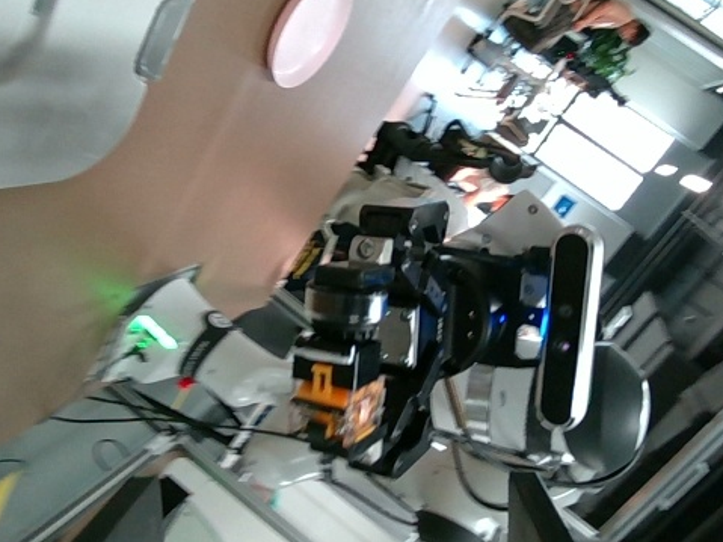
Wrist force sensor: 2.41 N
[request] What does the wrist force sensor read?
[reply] The wrist force sensor reads 2.41 N.
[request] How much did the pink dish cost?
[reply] Can't tell from the photo.
[request] The point at 17,213: more than 0.3 m from the lens or not? (yes/no)
[reply] Yes.
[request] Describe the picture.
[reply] A tilted view of a workspace shows a robot arm with a black gripper and camera beside a table, with people and bright windows in the background.
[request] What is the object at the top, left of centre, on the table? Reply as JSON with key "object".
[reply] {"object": "pink dish"}
[request] Estimate the camera's range to the point located at 341,400.
[reply] About 0.249 m.
[request] I'm wondering how far the point at 136,338 is from the point at 157,269.
[reply] About 0.132 m.
[request] What's the 3D distance the point located at 341,400 to the point at 432,527?
[reply] About 0.595 m.
